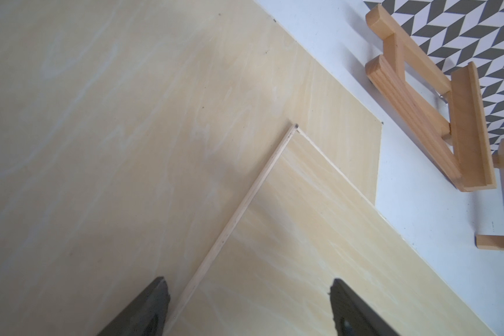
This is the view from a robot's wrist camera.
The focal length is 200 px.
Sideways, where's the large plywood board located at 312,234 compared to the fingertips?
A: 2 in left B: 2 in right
B
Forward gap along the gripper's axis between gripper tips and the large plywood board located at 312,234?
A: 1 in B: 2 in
B
